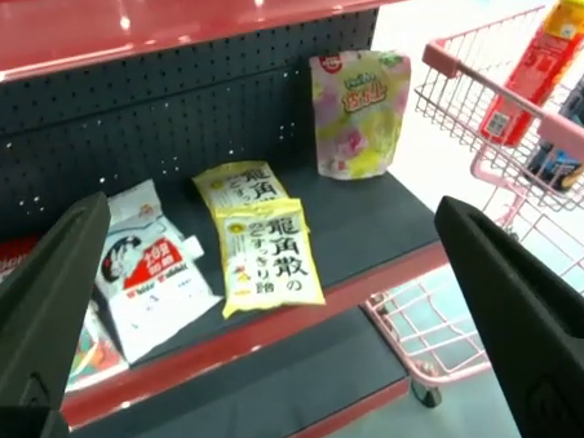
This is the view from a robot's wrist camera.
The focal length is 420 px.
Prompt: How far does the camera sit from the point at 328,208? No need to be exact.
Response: I'd say 69 centimetres.

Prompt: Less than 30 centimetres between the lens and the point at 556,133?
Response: no

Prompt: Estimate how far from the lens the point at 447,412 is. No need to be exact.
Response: That's 99 centimetres.

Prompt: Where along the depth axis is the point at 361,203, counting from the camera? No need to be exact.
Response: It's 70 centimetres away.

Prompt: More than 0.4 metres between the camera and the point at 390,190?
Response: yes

